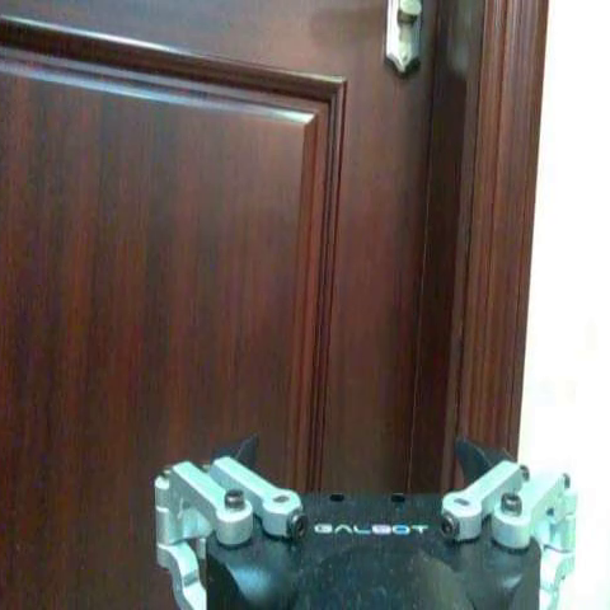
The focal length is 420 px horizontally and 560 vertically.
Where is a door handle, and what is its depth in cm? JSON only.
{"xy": [403, 32], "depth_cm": 51.7}
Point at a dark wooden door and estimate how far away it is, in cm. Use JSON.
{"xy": [141, 280], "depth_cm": 48.7}
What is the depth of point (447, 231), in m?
0.472
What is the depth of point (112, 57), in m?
0.473
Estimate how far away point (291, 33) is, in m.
0.504
